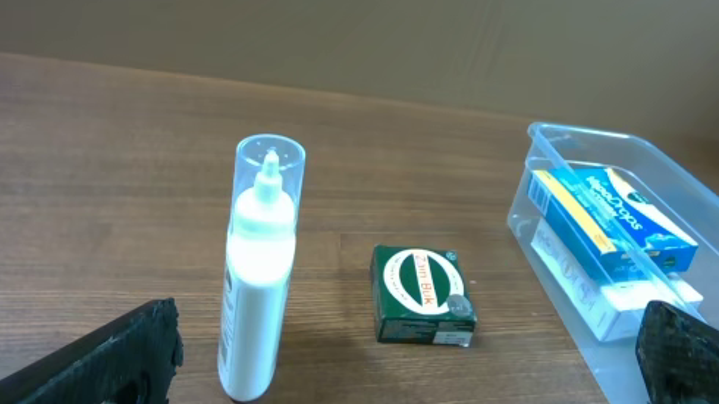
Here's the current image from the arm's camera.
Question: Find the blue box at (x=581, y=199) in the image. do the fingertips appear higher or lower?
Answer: lower

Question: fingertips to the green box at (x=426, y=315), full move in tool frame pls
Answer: right by 1.0 cm, then down by 15.1 cm, then forward by 15.5 cm

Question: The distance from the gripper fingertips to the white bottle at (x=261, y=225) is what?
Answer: 12.6 cm

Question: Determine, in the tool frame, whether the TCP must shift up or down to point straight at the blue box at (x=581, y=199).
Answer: down

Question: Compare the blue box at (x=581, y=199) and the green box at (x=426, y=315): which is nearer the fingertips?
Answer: the green box

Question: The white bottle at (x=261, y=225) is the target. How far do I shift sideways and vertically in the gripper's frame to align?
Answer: left by 6.4 cm, then down by 4.5 cm

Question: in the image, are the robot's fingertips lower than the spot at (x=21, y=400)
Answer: no

